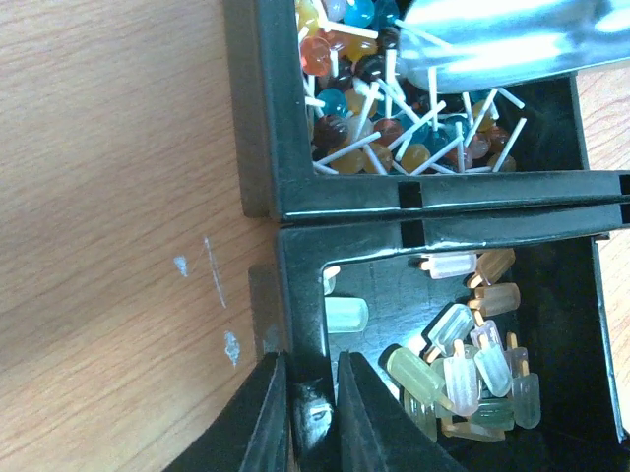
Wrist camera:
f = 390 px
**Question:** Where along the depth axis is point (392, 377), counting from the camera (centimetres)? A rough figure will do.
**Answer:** 17 cm

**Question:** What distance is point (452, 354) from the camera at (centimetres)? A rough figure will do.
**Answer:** 18 cm

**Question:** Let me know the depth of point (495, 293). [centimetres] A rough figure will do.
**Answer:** 19 cm

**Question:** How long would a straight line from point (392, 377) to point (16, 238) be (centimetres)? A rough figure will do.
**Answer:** 16 cm

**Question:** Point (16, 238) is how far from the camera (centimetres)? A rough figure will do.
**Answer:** 13 cm

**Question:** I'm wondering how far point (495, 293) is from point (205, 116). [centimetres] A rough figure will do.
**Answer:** 16 cm

